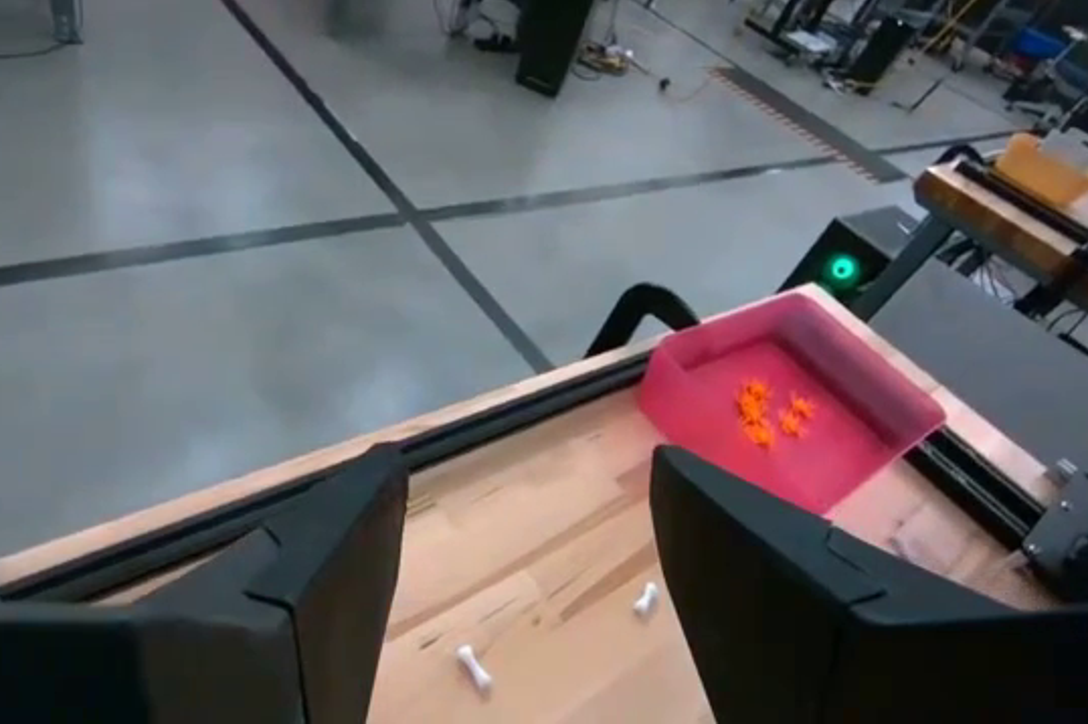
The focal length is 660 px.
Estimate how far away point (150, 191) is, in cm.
198.1
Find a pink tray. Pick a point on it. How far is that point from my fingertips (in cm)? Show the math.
Where the fingertips would meet: pixel (536, 479), depth ≈ 11.0 cm
Pink tray: pixel (775, 409), depth ≈ 64.9 cm
Forward = object depth - fingertip depth = 64.9 - 11.0 = 53.9 cm
Right of the fingertips ≈ 28.8 cm
Down from the fingertips ≈ 2.5 cm
Distance = √(forward² + right² + down²) = √(53.9² + 28.8² + 2.5²) = 61.2 cm
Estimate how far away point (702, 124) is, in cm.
388.5
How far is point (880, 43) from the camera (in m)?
5.09
